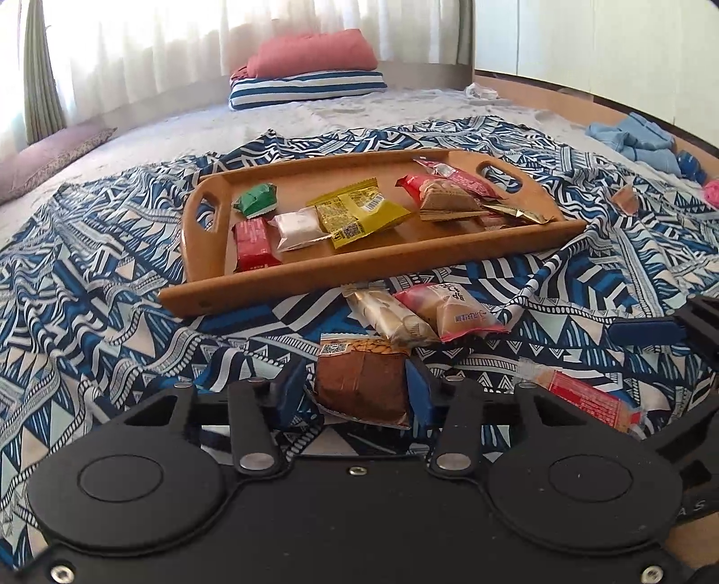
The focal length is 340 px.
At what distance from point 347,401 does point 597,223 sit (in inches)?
12.92

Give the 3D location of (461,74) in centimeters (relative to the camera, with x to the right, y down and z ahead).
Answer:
(60.2, -120.7, 160.7)

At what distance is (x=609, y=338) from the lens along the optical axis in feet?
0.59

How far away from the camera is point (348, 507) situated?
0.05 m

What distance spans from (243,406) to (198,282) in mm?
151

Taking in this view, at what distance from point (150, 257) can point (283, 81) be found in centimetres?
113.5

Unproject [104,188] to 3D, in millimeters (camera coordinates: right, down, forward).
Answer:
(-486, -181, 491)

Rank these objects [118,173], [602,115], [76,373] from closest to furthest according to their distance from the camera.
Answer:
[76,373] < [118,173] < [602,115]

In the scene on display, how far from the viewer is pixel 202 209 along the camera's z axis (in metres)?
0.34

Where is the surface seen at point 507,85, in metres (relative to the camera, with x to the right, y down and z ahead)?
(0.693, -0.917, 1.249)

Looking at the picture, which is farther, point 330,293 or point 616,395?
point 330,293

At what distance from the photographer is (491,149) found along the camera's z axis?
0.53m

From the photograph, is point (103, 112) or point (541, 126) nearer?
point (541, 126)

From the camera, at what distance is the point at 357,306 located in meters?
0.21

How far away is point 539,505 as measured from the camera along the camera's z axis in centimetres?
4.3

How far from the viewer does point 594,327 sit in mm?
192

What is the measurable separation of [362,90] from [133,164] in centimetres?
96.0

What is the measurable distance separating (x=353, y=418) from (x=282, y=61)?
1389 mm

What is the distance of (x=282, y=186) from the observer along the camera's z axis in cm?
38.9

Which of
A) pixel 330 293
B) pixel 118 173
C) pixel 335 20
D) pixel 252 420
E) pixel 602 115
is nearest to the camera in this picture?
pixel 252 420

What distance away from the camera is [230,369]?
0.578 ft

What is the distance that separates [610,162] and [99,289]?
87.2 cm

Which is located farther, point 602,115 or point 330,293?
point 602,115
